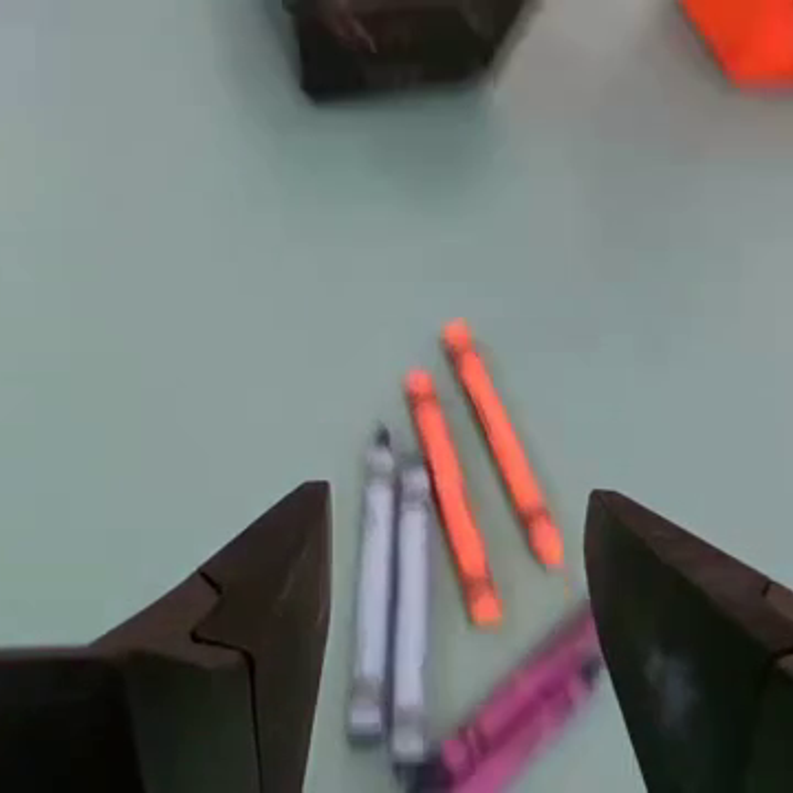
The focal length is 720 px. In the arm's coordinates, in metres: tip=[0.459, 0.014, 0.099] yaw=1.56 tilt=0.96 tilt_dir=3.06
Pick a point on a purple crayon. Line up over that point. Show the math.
Purple crayon: at (523, 717)
Where the gripper would land: (410, 659)
Gap right in the image ≈ 0.028 m
Gap up in the image ≈ -0.013 m
Image right, in the arm's axes = (cos(yaw), sin(yaw)) = (cos(1.56), sin(1.56)) = (0.011, 1.000)
Image up, in the arm's axes = (-sin(yaw), cos(yaw)) = (-1.000, 0.011)
Move = gap right · image right + gap up · image up = 0.028 · (0.011, 1.000) + (-0.013) · (-1.000, 0.011) = (0.013, 0.028) m
Goal = tip + move = (0.459, 0.014) + (0.013, 0.028) = (0.472, 0.042) m
Distance to move = √(0.013² + 0.028²) = 0.031 m
Lined up before moving (within 0.02 m)? 0.031 ≥ 0.02, so no
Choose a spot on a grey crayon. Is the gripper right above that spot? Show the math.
Grey crayon: at (375, 553)
Where the gripper would land: (410, 659)
Gap right in the image ≈ -0.008 m
Gap up in the image ≈ 0.027 m
Image right, in the arm's axes = (cos(yaw), sin(yaw)) = (cos(1.56), sin(1.56)) = (0.011, 1.000)
Image up, in the arm's axes = (-sin(yaw), cos(yaw)) = (-1.000, 0.011)
Move = gap right · image right + gap up · image up = -0.008 · (0.011, 1.000) + 0.027 · (-1.000, 0.011) = (-0.027, -0.008) m
Goal = tip + move = (0.459, 0.014) + (-0.027, -0.008) = (0.432, 0.006) m
Distance to move = √((-0.027)² + (-0.008)²) = 0.028 m
Lined up (within 0.02 m)? 0.028 ≥ 0.02, so no
